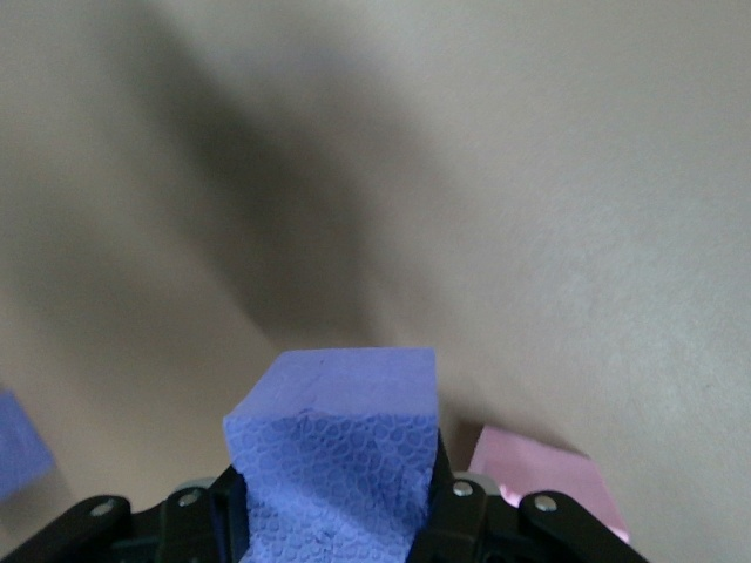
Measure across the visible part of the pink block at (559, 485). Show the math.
Physical size ≈ 7.8 cm
Edge pixels: (472, 456), (614, 503)
Apparent size = √((614 - 472)² + (503 - 456)²) = 150 px
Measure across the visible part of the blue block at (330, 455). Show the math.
Physical size ≈ 5.6 cm
Edge pixels: (230, 455), (434, 455)
Apparent size = 434 - 230 = 204 px
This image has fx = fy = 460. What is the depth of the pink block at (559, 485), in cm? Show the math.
Distance = focal length · physical size / apparent size = 460 · 7.8 / 150 = 23.9 cm
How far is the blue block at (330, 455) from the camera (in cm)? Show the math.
Distance = focal length · physical size / apparent size = 460 · 5.6 / 204 = 12.6 cm
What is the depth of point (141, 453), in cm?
31.2
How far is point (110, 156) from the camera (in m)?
0.276
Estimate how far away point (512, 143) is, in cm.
23.4
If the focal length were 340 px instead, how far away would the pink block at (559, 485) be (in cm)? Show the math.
Distance = focal length · physical size / apparent size = 340 · 7.8 / 150 = 17.7 cm
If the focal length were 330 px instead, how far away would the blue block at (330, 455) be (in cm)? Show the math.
Distance = focal length · physical size / apparent size = 330 · 5.6 / 204 = 9.1 cm
